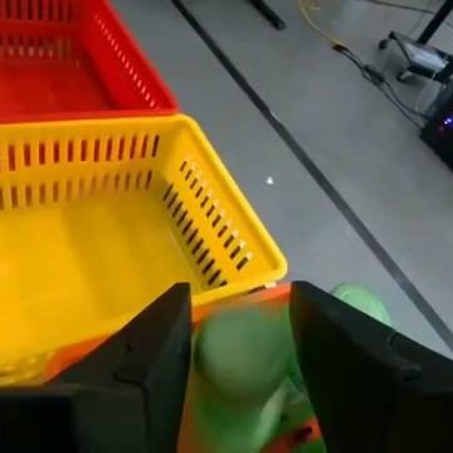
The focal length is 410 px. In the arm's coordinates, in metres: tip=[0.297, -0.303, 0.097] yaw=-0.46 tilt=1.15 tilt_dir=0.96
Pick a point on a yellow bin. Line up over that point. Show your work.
Yellow bin: at (37, 239)
Spot straight below the gripper: (159, 419)
Gap right in the picture ≈ -0.075 m
Gap up in the picture ≈ 0.082 m
Picture right, in the arm's axes = (cos(yaw), sin(yaw)) = (cos(-0.46), sin(-0.46)) = (0.896, -0.444)
Picture up, in the arm's axes = (-sin(yaw), cos(yaw)) = (0.444, 0.896)
Move = gap right · picture right + gap up · picture up = -0.075 · (0.896, -0.444) + 0.082 · (0.444, 0.896) = (-0.031, 0.107) m
Goal = tip + move = (0.297, -0.303) + (-0.031, 0.107) = (0.266, -0.196) m
Distance to move = √((-0.031)² + 0.107²) = 0.111 m
Already lined up (within 0.02 m)? 0.111 ≥ 0.02, so no
